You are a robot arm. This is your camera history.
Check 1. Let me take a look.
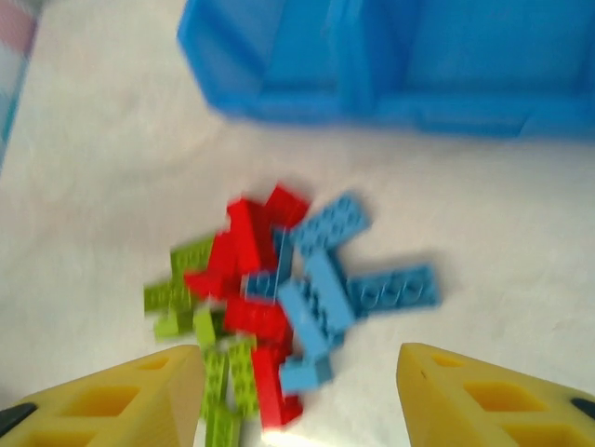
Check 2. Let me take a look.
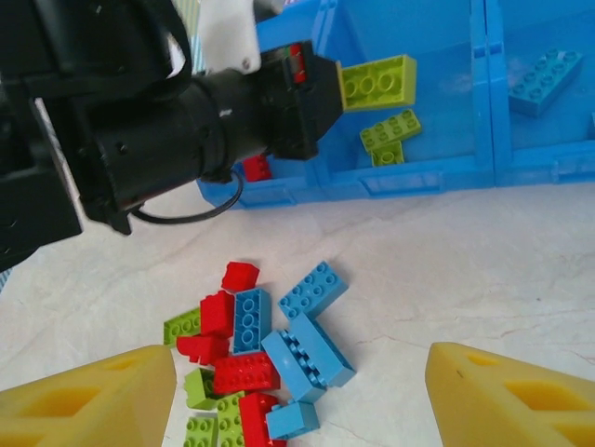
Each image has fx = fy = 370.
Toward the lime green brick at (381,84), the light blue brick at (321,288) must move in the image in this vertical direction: up.
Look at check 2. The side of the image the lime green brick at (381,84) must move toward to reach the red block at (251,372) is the left.
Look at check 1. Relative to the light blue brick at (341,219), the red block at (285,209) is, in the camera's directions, 4.7 cm to the left, 1.0 cm up and 2.5 cm forward.
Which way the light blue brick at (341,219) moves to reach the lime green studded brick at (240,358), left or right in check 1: left.
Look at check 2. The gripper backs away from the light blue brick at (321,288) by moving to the left.
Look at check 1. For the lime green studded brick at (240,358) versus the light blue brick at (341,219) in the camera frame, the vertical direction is down.
